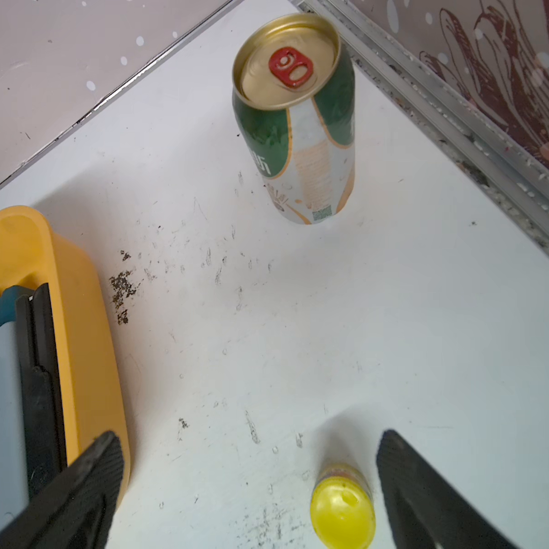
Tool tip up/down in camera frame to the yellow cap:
down
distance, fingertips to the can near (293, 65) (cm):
15.4
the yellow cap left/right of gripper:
right
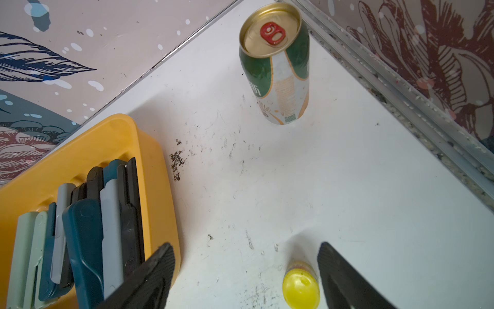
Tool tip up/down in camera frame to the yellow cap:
down
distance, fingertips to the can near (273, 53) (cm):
13.4
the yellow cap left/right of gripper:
right
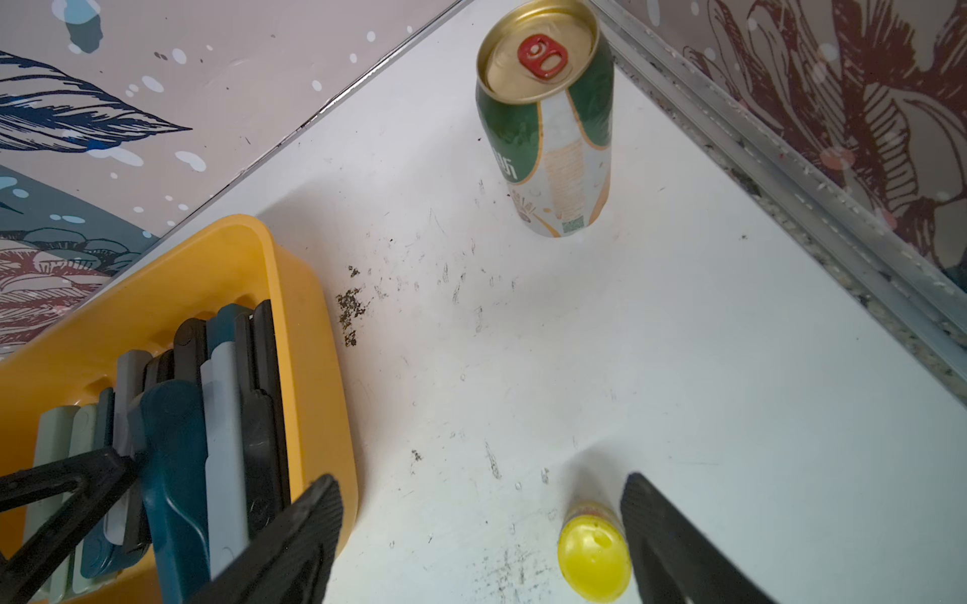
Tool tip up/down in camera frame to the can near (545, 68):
up
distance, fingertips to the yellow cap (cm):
10.2
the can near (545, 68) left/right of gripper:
right
